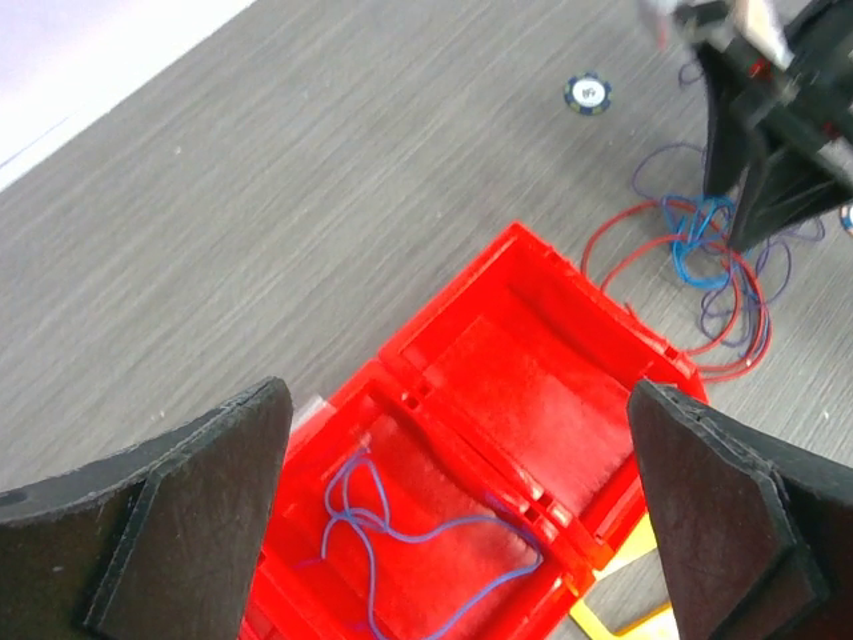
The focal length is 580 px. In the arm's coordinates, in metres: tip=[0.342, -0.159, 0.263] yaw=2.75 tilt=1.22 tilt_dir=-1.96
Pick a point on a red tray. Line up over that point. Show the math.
Red tray: at (516, 350)
Going straight down, the gripper lands at: (471, 463)
Offset right in the picture ≈ 0.030 m
Offset up in the picture ≈ 0.087 m
Picture right, in the arm's axes = (cos(yaw), sin(yaw)) = (cos(2.75), sin(2.75)) = (-0.924, 0.382)
Picture up, in the arm's axes = (-sin(yaw), cos(yaw)) = (-0.382, -0.924)
Move = offset right * picture right + offset up * picture up = 0.030 * (-0.924, 0.382) + 0.087 * (-0.382, -0.924) = (-0.061, -0.069) m
Goal = tip + move = (0.342, -0.159) + (-0.061, -0.069) = (0.281, -0.228) m
Length of the move = sqrt((-0.061)^2 + (-0.069)^2) = 0.092 m
Lined up to begin with (within 0.02 m)? 0.092 >= 0.02, so no
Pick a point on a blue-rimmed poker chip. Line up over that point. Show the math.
Blue-rimmed poker chip: at (587, 90)
Going straight down, the gripper lands at: (471, 463)
Offset right in the picture ≈ 0.095 m
Offset up in the picture ≈ 0.313 m
Picture right, in the arm's axes = (cos(yaw), sin(yaw)) = (cos(2.75), sin(2.75)) = (-0.924, 0.382)
Picture up, in the arm's axes = (-sin(yaw), cos(yaw)) = (-0.382, -0.924)
Move = offset right * picture right + offset up * picture up = 0.095 * (-0.924, 0.382) + 0.313 * (-0.382, -0.924) = (-0.207, -0.253) m
Goal = tip + move = (0.342, -0.159) + (-0.207, -0.253) = (0.135, -0.412) m
Length of the move = sqrt((-0.207)^2 + (-0.253)^2) = 0.327 m
Lined up to begin with (within 0.02 m)? 0.327 >= 0.02, so no
